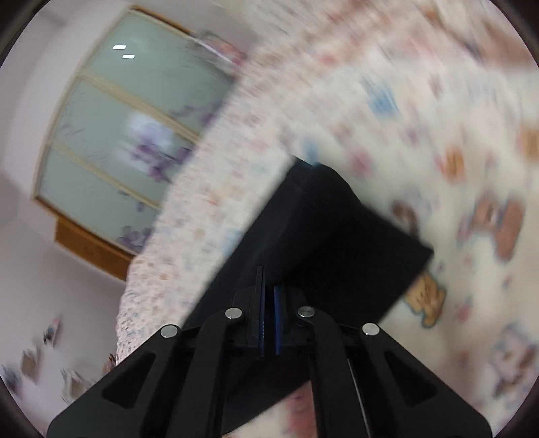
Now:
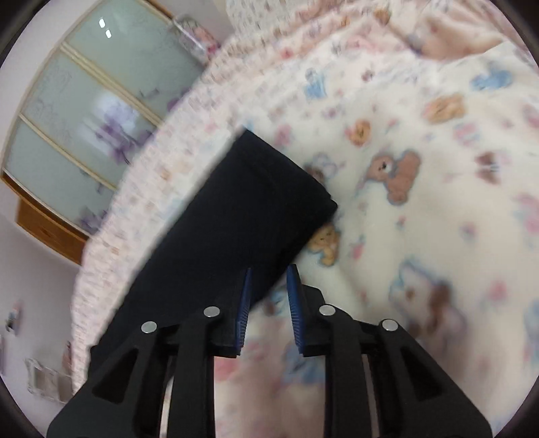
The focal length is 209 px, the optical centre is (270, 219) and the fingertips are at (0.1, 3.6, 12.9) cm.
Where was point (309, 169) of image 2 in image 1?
[399, 208]
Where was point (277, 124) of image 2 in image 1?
[348, 147]
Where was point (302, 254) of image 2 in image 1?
[400, 312]
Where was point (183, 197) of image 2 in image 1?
[238, 227]
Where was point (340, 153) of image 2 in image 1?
[433, 188]
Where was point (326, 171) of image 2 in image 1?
[419, 211]
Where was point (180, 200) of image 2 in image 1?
[236, 230]
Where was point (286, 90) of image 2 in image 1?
[345, 103]
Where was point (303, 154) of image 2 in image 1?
[390, 187]
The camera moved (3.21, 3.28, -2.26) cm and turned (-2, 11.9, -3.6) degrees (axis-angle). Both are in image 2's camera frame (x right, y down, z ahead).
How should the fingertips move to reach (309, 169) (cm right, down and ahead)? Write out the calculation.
Same point in image 1: (399, 208)
Lens distortion: large, but it has little effect on this depth
With the camera's turn undone = (399, 208) rotated by (2, -11.9, 3.6) degrees = (346, 208)
Disparity in y = 208 − 169 = 39 px
Pixels from centre = 208 − 219 = -11 px
Depth = (focal length × move down − pixels from centre × move ahead) ÷ disparity = (209 × 3.28 − (-11) × (-2.26)) ÷ 39 = (685.52 − 24.86) ÷ 39 = 660.66 ÷ 39 = 16.9 cm
Right of the camera ≈ 3.3 cm
Down from the camera ≈ -4.1 cm
From the fingertips = (right, down, depth) − fingertips = (3.3, -4.1, 16.9) − (0.1, 3.6, 12.9) = (3.2, -7.7, 4.0) cm
If I closed now, would that point be between the fingertips? no
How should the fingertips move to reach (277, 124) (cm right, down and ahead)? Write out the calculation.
Same point in image 1: (348, 147)
Lens distortion: too large to triangulate
Estimated depth ≈ 21.4 cm
Right of the camera ≈ 0.8 cm
Down from the camera ≈ -10.4 cm
From the fingertips = (right, down, depth) − fingertips = (0.8, -10.4, 21.4) − (0.1, 3.6, 12.9) = (0.7, -14.0, 8.5) cm
If I closed now, would that point be between the fingertips? no
